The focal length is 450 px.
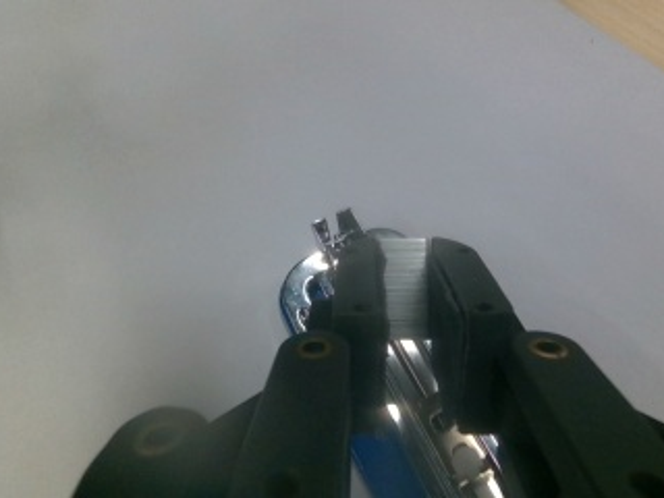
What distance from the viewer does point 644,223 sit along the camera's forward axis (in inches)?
6.90

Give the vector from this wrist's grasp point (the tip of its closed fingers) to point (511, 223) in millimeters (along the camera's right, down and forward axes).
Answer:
(59, -17, 73)

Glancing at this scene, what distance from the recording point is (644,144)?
19.6cm

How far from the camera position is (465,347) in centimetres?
7.2

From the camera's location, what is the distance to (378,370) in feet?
0.240

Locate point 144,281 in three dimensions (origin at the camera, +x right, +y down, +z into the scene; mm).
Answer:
(-79, 14, 197)

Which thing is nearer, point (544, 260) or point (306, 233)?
point (544, 260)

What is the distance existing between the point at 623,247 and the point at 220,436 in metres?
0.174

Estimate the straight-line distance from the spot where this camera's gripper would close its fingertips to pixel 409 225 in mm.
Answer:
84

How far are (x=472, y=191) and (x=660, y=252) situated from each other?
7.8 cm

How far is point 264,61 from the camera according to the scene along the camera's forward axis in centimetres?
26.5

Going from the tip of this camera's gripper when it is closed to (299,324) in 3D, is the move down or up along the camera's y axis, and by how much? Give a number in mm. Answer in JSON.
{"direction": "down", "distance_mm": 20}

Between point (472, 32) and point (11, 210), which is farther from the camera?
point (472, 32)

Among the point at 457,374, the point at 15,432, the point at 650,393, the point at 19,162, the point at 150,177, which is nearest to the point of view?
the point at 457,374

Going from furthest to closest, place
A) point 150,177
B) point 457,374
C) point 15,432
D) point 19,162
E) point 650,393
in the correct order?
point 19,162 > point 150,177 > point 15,432 > point 650,393 > point 457,374

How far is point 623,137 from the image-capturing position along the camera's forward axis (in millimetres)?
199

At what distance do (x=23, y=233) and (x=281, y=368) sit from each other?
0.211m

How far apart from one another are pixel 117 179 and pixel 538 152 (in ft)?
0.671

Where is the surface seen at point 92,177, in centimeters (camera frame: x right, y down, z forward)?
(-12.1, -3.6, 23.6)

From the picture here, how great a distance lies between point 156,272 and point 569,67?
0.228 metres

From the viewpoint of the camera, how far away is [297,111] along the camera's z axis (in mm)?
239

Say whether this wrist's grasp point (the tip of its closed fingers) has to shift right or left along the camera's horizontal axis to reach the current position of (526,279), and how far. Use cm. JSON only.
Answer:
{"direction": "right", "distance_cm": 5.9}

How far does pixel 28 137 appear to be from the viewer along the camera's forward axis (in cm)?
25.9

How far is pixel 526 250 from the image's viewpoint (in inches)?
6.98

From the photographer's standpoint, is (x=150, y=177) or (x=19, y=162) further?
(x=19, y=162)

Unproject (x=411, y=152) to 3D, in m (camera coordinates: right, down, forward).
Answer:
(0.038, -0.046, 0.213)

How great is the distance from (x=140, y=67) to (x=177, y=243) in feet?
0.454
